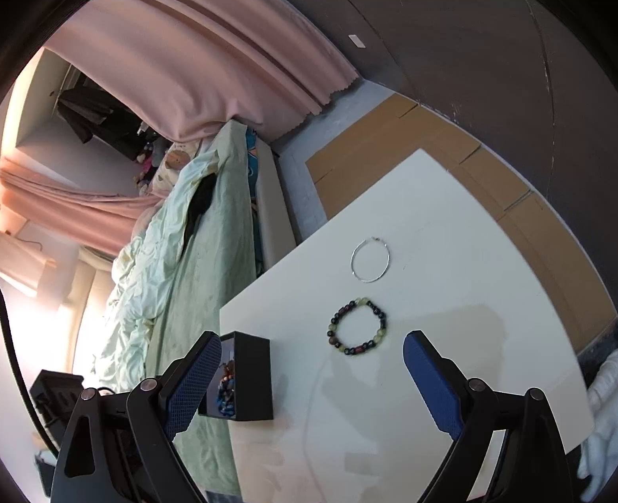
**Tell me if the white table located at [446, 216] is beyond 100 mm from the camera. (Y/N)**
Y

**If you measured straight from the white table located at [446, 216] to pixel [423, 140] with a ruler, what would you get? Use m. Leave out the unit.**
0.798

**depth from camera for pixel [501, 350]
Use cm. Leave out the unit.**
13.4

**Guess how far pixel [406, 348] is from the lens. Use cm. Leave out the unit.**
10.0

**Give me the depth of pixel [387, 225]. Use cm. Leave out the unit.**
26.3

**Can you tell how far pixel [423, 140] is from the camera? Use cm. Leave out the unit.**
82.2

